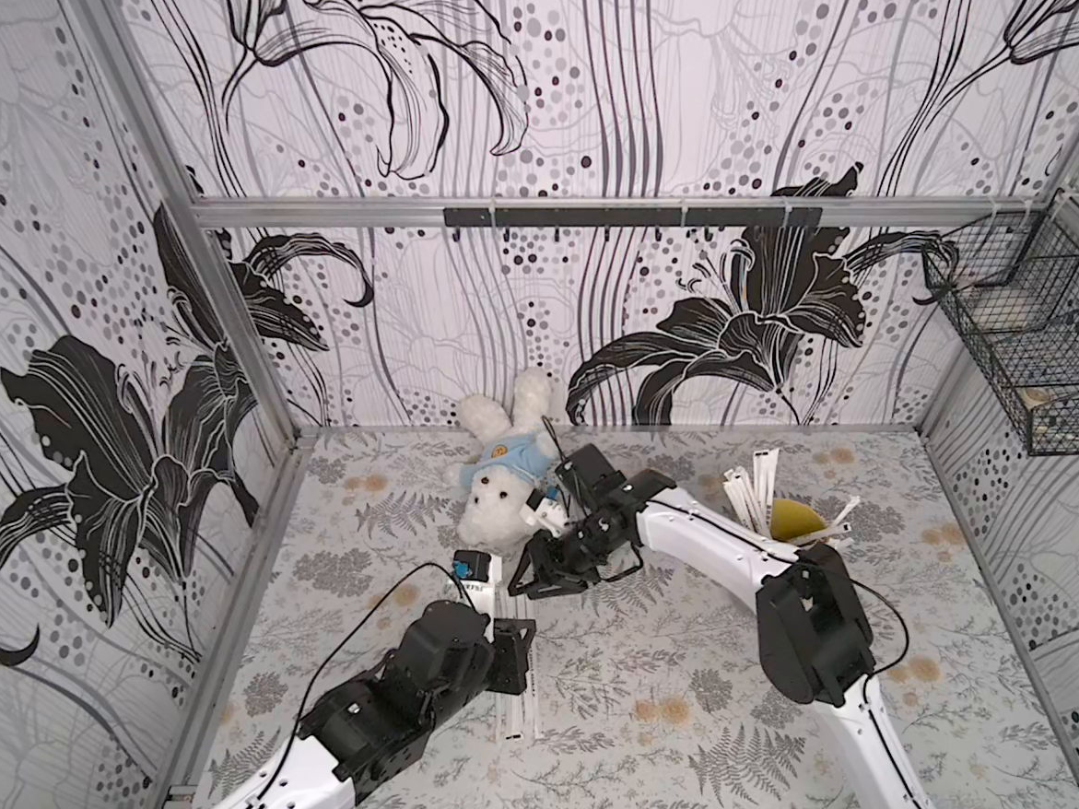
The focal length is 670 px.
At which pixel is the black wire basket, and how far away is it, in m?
(1071, 334), 0.910 m
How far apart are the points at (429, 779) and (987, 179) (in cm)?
109.7
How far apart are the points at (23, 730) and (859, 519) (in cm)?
113.2
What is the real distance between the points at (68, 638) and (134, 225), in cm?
50.6
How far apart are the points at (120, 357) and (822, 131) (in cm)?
93.2
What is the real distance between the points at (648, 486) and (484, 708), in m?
0.388
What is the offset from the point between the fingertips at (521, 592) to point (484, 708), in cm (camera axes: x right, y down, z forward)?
-4.8, 15.2, -2.4
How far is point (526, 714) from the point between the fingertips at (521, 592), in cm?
16.1
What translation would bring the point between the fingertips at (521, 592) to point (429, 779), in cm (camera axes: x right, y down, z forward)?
-11.0, 22.5, -7.7
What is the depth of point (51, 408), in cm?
70.8
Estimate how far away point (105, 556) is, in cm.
80.3
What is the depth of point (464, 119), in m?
0.865
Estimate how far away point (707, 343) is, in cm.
114.2
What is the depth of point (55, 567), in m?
0.725
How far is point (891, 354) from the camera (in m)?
1.167
